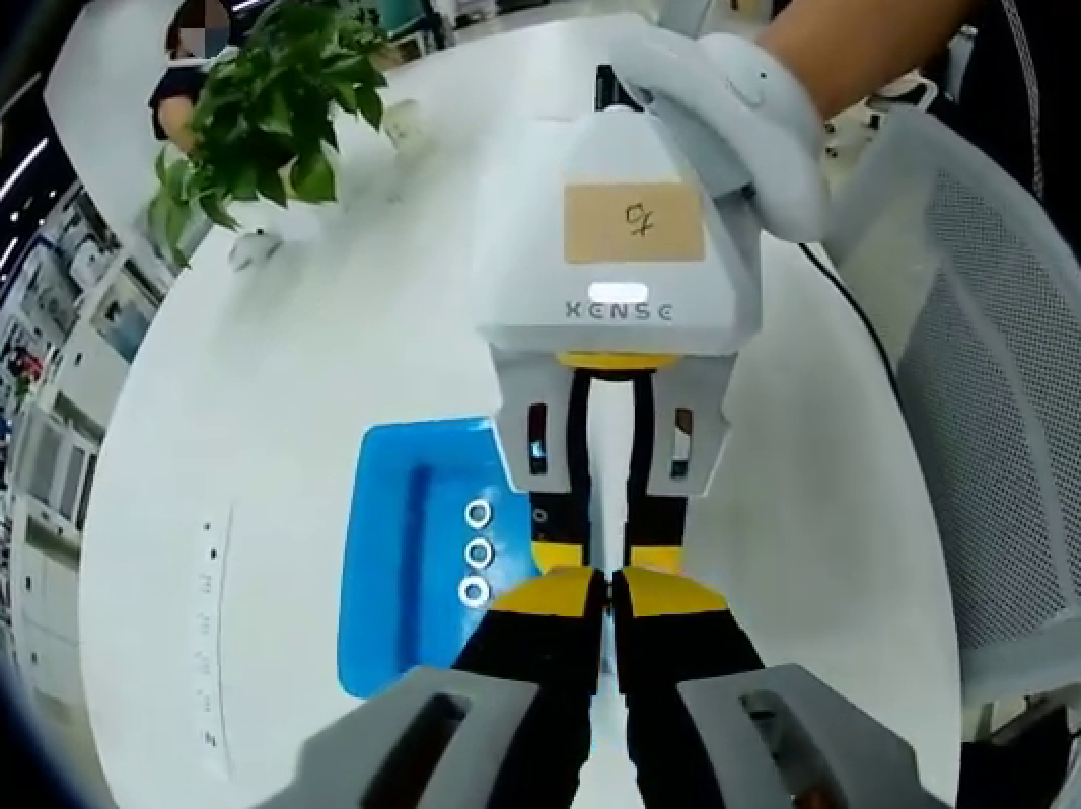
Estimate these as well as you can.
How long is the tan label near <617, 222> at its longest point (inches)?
Best guess, 1.0 inches.
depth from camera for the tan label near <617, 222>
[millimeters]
That's 75 millimeters.
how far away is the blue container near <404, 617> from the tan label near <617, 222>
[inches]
Estimated: 10.4 inches.
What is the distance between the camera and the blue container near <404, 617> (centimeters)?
21.7 centimeters, roughly.
